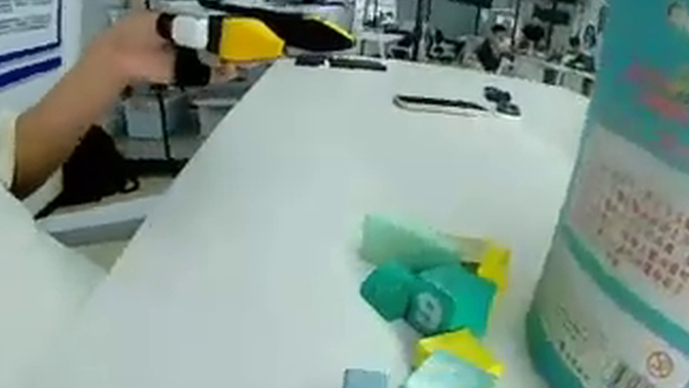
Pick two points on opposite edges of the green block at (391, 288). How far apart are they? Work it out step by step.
Physical size: about 2.7 cm
Edge pixels: (373, 307), (410, 271)
Apparent size = sqrt((410 - 373)^2 + (307 - 271)^2) = 52 px
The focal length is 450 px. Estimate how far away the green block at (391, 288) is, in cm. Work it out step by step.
Depth = focal length * physical size / apparent size = 450 * 2.7 / 52 = 23.4 cm
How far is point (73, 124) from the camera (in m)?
0.366
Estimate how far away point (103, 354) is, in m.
0.182
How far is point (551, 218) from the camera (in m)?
0.380
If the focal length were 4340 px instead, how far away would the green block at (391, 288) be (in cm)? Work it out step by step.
Depth = focal length * physical size / apparent size = 4340 * 2.7 / 52 = 225.3 cm
